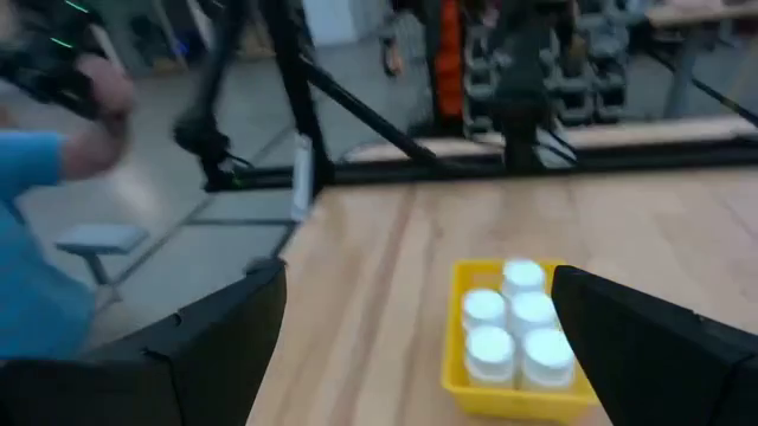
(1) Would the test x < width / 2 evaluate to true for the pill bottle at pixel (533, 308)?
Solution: no
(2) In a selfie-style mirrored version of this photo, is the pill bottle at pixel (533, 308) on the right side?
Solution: no
